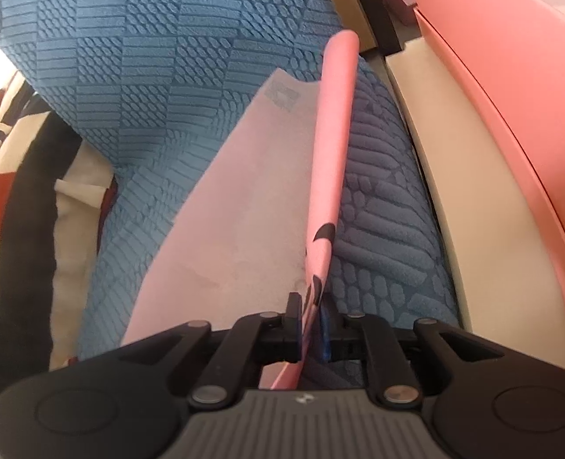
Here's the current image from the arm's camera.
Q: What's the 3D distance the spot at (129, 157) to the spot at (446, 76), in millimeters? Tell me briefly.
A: About 384 millimeters apart.
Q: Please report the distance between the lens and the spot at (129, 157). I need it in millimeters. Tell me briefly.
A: 397 millimeters, roughly.
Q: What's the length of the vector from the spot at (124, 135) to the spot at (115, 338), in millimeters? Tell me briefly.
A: approx 248 millimeters
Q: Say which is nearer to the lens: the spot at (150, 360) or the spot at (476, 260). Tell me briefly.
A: The closer one is the spot at (150, 360).
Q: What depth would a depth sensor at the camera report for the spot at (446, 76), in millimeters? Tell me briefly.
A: It's roughly 225 millimeters from the lens.
